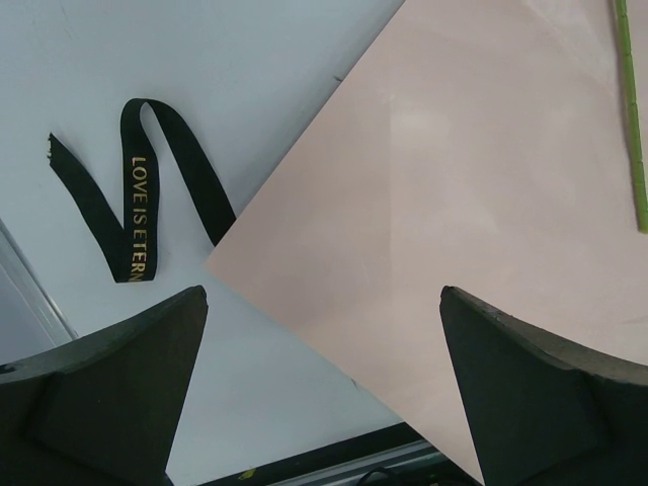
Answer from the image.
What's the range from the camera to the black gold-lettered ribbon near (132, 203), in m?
0.291 metres
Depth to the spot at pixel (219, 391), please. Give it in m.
0.339 metres
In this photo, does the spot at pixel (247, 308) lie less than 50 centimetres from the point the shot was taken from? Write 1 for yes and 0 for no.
1
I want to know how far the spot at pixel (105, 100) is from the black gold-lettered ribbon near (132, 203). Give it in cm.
7.4 centimetres
